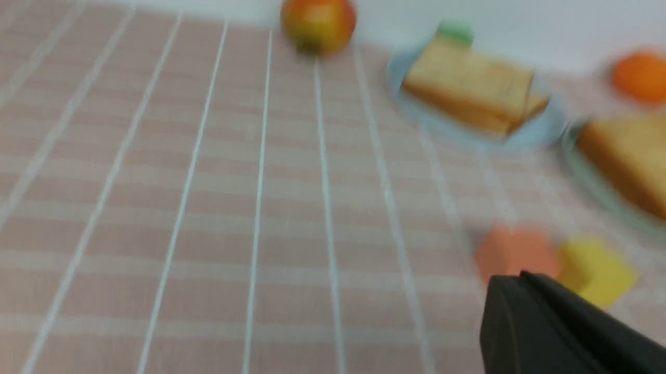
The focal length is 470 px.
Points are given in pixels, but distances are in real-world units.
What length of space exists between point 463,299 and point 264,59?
0.937 feet

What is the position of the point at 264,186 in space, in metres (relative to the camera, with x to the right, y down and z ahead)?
(-0.048, -0.004, 0.315)

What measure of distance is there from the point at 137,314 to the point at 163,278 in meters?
0.024

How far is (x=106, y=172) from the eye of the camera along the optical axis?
289mm

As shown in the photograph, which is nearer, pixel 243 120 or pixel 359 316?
pixel 359 316

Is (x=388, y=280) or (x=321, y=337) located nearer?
(x=321, y=337)

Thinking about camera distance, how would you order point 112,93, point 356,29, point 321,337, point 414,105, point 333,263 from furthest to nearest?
point 356,29, point 414,105, point 112,93, point 333,263, point 321,337

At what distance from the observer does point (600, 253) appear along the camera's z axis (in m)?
0.293

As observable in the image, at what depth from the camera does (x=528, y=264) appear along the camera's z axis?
0.893 ft

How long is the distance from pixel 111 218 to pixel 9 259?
0.051m

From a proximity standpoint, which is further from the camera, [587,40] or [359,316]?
[587,40]

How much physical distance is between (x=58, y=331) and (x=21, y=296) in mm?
27

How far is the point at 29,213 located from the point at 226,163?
0.117m

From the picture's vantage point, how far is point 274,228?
288mm

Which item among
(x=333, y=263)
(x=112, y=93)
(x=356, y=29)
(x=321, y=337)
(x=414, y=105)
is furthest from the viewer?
(x=356, y=29)

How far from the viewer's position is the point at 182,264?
0.253m

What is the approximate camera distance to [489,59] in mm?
485

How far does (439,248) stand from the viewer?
31.1cm

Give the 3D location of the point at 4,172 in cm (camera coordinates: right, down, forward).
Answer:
(-19.0, -1.2, 27.0)

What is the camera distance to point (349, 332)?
24.7 centimetres

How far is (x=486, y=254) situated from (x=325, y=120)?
17.3cm

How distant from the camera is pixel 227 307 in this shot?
240 mm

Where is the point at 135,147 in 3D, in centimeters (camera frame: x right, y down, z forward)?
(-13.3, -3.0, 31.3)
